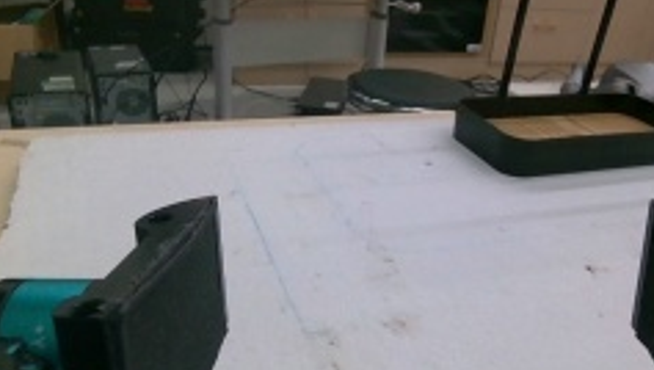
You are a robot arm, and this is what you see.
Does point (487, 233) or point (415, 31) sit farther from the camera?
point (415, 31)
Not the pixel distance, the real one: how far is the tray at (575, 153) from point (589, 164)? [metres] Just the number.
0.020
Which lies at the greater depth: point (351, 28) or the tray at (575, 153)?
point (351, 28)
